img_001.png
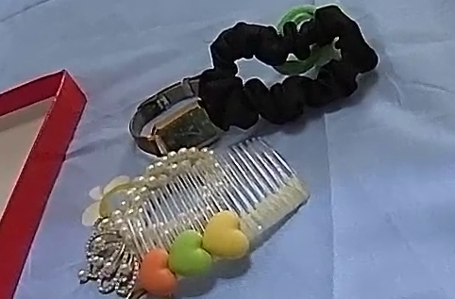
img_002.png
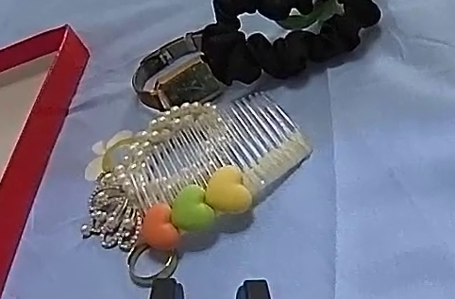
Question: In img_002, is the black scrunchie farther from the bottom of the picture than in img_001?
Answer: yes

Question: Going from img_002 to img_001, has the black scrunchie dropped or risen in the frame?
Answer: dropped

